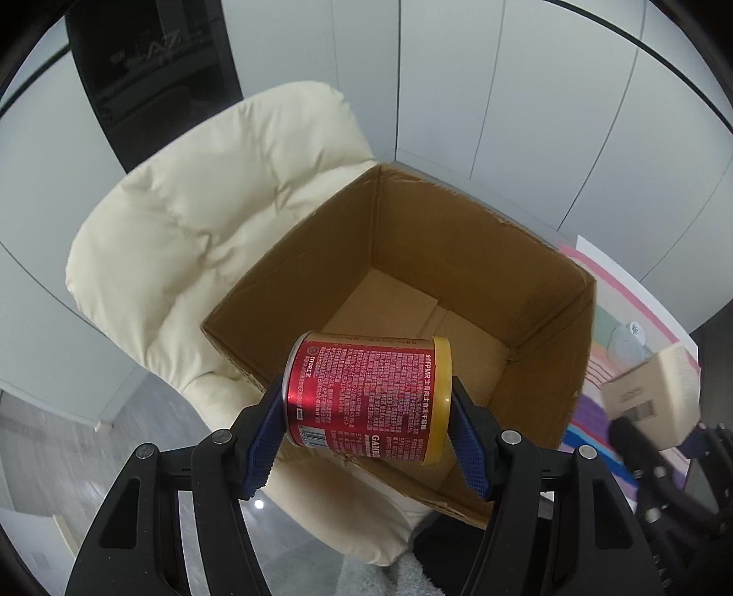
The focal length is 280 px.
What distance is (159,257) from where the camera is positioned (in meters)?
0.277

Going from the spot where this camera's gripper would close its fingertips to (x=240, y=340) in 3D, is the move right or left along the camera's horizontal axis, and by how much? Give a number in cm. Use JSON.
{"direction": "left", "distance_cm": 12.4}

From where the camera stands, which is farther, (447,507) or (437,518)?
(437,518)

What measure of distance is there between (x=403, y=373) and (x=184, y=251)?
0.345 metres

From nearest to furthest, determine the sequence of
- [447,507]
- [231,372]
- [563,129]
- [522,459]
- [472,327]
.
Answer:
1. [522,459]
2. [447,507]
3. [231,372]
4. [472,327]
5. [563,129]

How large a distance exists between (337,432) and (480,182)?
1.323m

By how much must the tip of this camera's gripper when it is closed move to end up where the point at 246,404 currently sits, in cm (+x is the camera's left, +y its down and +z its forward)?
(14.2, 7.9, 17.5)

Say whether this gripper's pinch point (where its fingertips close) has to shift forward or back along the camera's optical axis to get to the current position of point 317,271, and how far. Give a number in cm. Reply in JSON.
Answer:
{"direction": "forward", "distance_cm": 20.4}

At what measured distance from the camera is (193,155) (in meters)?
0.283

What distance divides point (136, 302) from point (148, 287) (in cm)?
2.5

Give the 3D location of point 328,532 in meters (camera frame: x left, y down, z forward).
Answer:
(0.035, 0.218, 0.212)

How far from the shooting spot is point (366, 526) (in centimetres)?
23.4

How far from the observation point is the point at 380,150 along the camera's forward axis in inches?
48.15

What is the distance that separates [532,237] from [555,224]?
101.4 cm

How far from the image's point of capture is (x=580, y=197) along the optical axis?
0.806 metres

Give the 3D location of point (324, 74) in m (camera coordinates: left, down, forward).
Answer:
(0.136, -0.790, 0.694)

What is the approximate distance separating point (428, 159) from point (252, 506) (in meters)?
1.589

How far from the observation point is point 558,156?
2.504ft

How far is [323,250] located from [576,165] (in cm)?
104.6

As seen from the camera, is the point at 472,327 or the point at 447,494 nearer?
the point at 447,494

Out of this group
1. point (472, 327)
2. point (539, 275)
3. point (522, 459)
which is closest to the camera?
point (522, 459)

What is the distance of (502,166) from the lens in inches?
38.63

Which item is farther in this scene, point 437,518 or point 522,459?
point 437,518

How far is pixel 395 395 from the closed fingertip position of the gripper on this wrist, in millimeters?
39

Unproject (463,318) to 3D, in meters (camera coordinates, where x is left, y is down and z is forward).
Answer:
(-0.163, 0.015, 0.447)

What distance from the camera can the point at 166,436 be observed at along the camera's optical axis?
721 mm

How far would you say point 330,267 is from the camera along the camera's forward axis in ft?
1.186
